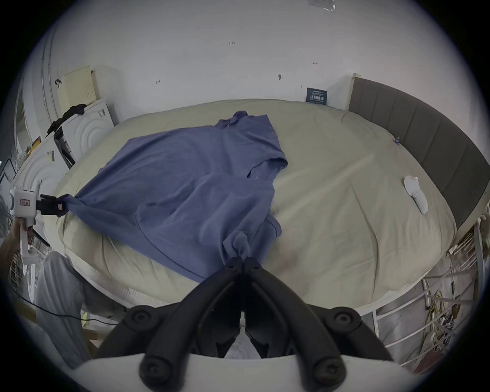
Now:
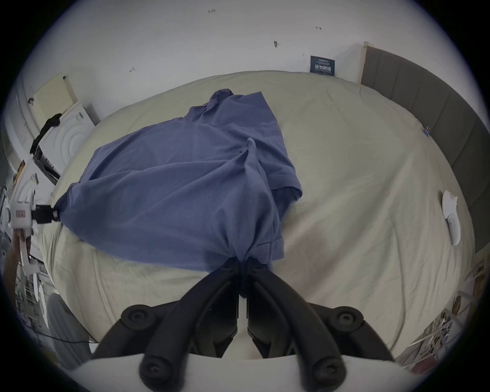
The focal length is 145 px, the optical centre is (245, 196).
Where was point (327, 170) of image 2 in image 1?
[304, 157]
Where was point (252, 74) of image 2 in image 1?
[259, 101]
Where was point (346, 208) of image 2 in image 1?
[315, 173]
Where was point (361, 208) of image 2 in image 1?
[324, 174]
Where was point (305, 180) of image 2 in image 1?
[291, 160]
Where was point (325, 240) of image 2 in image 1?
[301, 184]
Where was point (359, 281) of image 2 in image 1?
[326, 205]
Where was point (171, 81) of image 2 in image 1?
[192, 98]
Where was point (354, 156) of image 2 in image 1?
[324, 152]
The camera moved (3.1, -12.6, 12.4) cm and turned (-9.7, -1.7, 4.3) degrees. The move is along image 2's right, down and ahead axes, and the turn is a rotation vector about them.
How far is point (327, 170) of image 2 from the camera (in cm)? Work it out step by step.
Same point in image 1: (304, 157)
Lens distortion: too large to triangulate
Depth ≈ 18.6 cm
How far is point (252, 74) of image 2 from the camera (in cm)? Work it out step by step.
Same point in image 1: (259, 101)
Lens distortion: too large to triangulate
Depth ≈ 56.0 cm
